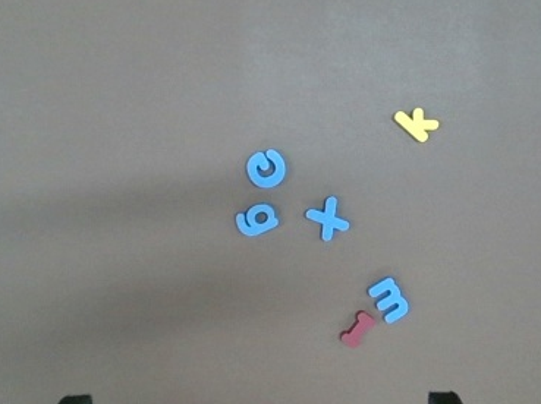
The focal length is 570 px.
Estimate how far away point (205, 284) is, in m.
0.489
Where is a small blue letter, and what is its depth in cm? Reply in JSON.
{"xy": [264, 164], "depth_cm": 47.4}
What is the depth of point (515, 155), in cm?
48.2
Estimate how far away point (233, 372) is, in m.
0.499
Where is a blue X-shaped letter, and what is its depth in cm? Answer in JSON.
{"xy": [327, 218], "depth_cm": 48.2}
